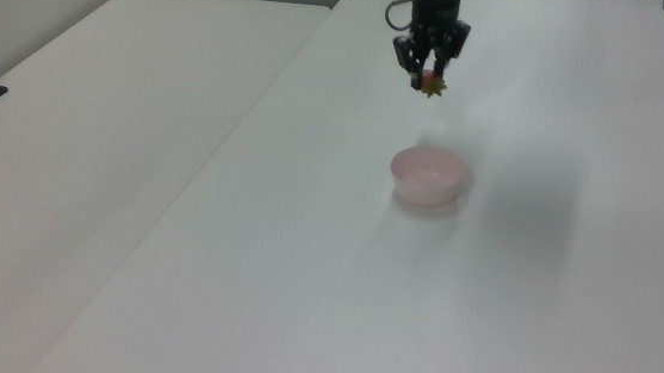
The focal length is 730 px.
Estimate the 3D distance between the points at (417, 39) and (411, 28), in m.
0.021
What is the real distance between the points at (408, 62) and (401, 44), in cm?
3.6
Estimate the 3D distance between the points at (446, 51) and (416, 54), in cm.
5.0
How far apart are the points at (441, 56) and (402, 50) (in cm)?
8.8
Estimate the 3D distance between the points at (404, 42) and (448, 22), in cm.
7.4
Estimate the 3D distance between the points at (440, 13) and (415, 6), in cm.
4.2
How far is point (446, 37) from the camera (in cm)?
116.4
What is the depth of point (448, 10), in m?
1.110
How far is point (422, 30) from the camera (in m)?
1.142
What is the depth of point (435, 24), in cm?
112.0
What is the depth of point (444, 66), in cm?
121.1
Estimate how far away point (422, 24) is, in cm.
112.9
